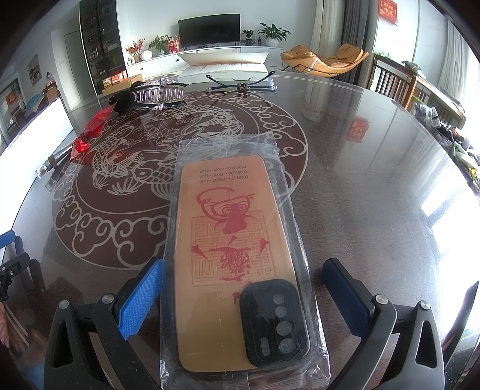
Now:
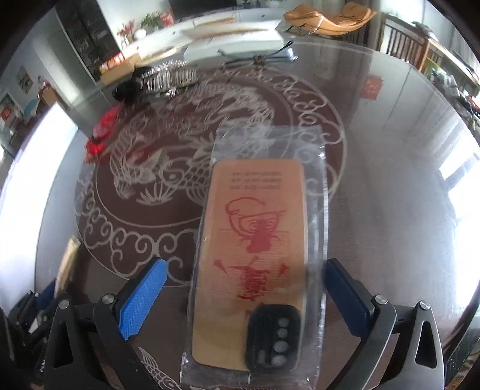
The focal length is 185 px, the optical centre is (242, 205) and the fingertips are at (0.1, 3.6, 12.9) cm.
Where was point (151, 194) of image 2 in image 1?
[121, 186]
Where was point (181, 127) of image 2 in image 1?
[161, 135]
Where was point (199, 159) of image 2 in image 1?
[168, 161]
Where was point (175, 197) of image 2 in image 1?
[140, 190]
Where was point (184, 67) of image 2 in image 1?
[174, 85]
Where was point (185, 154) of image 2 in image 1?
[158, 157]
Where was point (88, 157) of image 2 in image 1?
[75, 153]
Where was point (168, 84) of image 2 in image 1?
[158, 99]
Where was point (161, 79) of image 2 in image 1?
[152, 93]
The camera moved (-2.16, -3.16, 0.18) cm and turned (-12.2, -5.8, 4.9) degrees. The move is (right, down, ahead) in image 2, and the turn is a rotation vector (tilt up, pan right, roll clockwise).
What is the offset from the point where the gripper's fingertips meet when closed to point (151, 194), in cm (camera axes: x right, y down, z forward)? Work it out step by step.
Match in image 1: (121, 186)
Lens distortion: large, but it mostly cancels out here
Without the rotation = (121, 186) rotated by (12.2, 5.8, -4.9) degrees = (139, 157)
Parallax in y = 157 - 194 = -37 px
Pixels from centre = 157 - 205 = -48 px
Depth = (focal length * move down - pixels from centre * move ahead) / parallax = (185 * (-3.16) - (-48) * 0.18) / (-37) = (-584.6 - (-8.64)) / (-37) = -575.96 / (-37) = 15.6 cm
Right of the camera ~ -8.4 cm
Down from the camera ~ -1.1 cm
Offset = (right, down, depth) - fingertips = (-8.4, -1.1, 15.6) - (0.1, 3.6, 12.9) = (-8.5, -4.7, 2.7) cm
Between the fingers? no
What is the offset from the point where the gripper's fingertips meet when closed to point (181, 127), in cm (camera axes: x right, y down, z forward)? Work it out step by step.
Match in image 1: (161, 135)
Lens distortion: large, but it mostly cancels out here
Without the rotation = (161, 135) rotated by (12.2, 5.8, -4.9) degrees = (168, 97)
Parallax in y = 97 - 127 = -30 px
Pixels from centre = 97 - 205 = -108 px
Depth = (focal length * move down - pixels from centre * move ahead) / parallax = (185 * (-3.16) - (-108) * 0.18) / (-30) = (-584.6 - (-19.44)) / (-30) = -565.16 / (-30) = 18.8 cm
Right of the camera ~ -6.9 cm
Down from the camera ~ -8.9 cm
Offset = (right, down, depth) - fingertips = (-6.9, -8.9, 18.8) - (0.1, 3.6, 12.9) = (-7.0, -12.5, 5.9) cm
Between the fingers? no
